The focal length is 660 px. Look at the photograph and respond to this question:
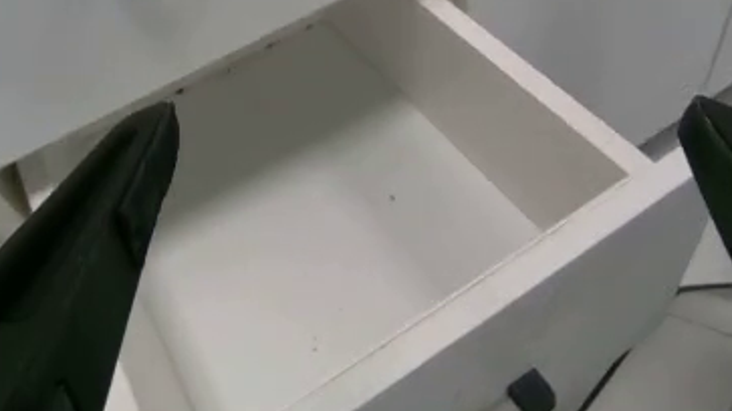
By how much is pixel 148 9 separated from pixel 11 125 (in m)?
0.10

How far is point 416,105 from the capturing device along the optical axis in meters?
0.61

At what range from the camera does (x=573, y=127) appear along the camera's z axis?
16.42 inches

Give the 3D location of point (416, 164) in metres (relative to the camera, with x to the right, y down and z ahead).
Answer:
(0.044, -0.036, 0.579)

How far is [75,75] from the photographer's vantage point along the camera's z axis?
386mm

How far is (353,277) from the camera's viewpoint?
1.717ft

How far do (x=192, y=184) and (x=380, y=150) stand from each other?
0.17 metres

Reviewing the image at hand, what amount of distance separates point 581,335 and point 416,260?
15.0 cm

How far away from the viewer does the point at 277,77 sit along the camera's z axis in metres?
0.67

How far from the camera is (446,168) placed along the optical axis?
22.58 inches

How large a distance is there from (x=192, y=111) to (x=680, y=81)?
0.59 metres

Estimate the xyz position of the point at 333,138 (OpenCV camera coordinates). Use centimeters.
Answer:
(-3.0, -6.2, 60.7)

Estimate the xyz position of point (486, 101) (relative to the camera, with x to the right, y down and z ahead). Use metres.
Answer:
(0.092, -0.079, 0.495)

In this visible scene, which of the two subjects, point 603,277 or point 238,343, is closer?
point 603,277

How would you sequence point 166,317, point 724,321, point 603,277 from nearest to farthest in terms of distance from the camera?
1. point 603,277
2. point 166,317
3. point 724,321

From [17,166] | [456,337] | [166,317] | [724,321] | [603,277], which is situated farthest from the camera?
[724,321]

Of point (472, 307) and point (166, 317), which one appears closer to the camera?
point (472, 307)

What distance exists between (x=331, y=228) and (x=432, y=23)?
7.33 inches

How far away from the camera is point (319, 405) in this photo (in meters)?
0.29

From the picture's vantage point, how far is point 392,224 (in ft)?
1.79

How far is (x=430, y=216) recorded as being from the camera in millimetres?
547

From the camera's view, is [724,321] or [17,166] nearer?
[17,166]

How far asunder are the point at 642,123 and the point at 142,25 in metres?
0.64
